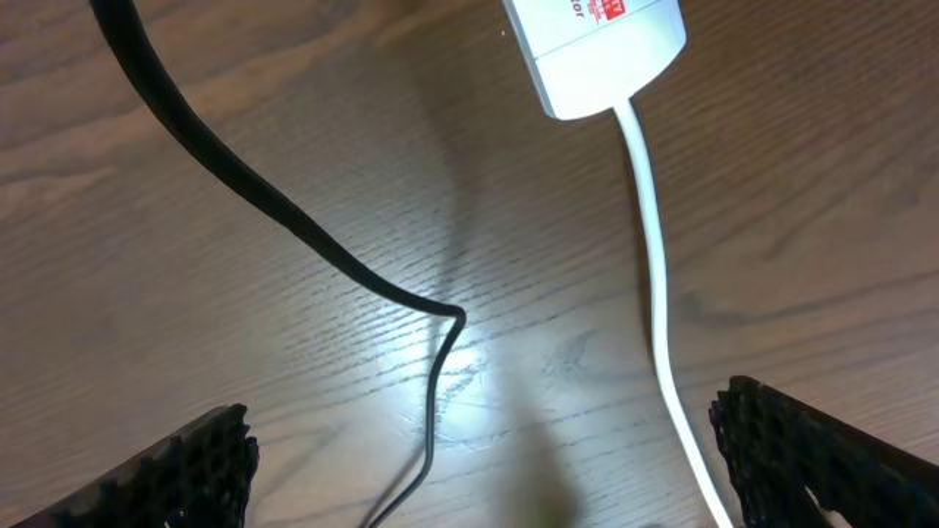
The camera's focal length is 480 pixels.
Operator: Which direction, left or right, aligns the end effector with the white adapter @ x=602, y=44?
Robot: right
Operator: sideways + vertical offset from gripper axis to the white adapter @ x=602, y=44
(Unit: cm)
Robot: 5.4 to the right, 7.2 up
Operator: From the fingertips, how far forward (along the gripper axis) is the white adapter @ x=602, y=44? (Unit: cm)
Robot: 13.9
